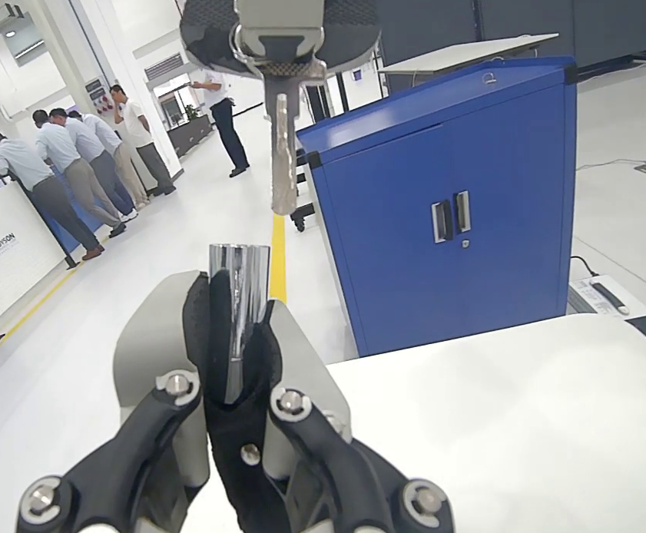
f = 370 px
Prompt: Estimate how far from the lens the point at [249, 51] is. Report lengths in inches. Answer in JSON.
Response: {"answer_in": 4.1}

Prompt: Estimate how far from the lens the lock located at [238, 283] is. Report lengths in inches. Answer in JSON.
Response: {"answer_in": 4.2}

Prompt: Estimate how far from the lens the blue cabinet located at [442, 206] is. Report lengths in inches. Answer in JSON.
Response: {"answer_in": 41.4}

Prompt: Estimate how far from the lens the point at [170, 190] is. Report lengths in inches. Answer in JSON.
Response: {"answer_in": 214.6}

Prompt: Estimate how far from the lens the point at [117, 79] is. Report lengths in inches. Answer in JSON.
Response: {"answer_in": 200.2}

